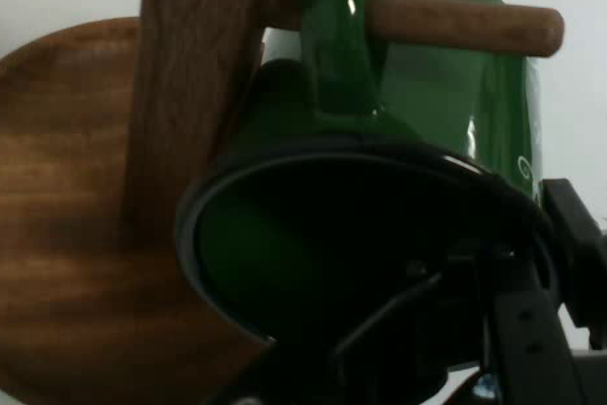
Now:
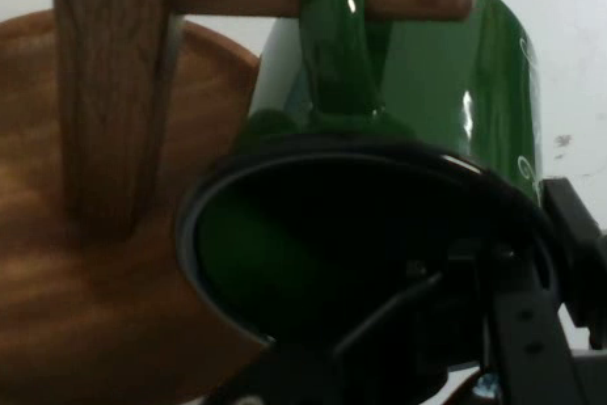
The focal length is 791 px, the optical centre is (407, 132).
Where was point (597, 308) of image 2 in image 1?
on the gripper
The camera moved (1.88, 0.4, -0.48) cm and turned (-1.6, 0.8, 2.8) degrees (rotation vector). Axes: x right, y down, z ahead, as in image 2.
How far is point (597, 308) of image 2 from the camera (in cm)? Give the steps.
Same point in image 1: it moves with the camera, so can't triangulate
Estimated depth: about 15.1 cm
